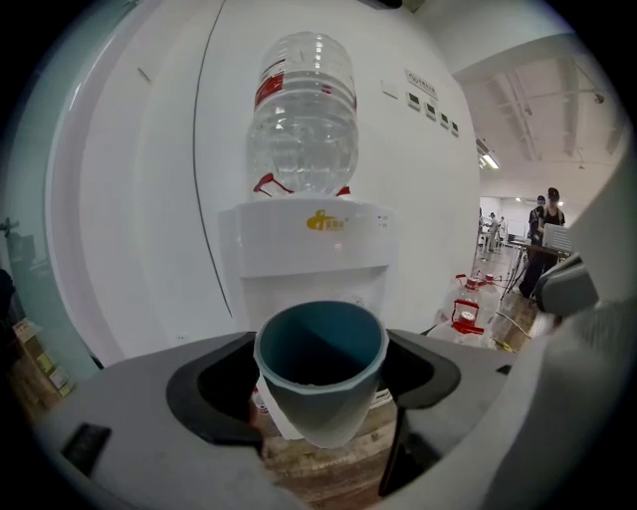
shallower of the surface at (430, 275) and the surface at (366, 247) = The surface at (366, 247)
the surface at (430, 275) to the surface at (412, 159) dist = 0.625 metres
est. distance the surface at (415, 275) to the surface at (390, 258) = 0.591 metres
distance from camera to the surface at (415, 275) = 0.704 metres
